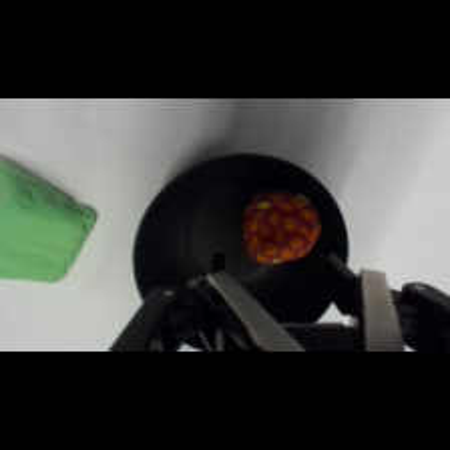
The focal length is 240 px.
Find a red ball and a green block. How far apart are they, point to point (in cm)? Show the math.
Red ball: at (282, 228), depth ≈ 19.2 cm
Green block: at (41, 226), depth ≈ 19.9 cm
Offset across the image ≈ 19.6 cm
Depth offset = 19.9 − 19.2 = 0.7 cm
Straight-line distance = √(offset across the image² + depth offset²) = √(19.6² + 0.7²) = 19.6 cm
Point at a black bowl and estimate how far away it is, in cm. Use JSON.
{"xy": [171, 226], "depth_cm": 22.1}
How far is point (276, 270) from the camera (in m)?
0.257
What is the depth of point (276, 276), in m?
0.256
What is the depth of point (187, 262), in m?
0.245
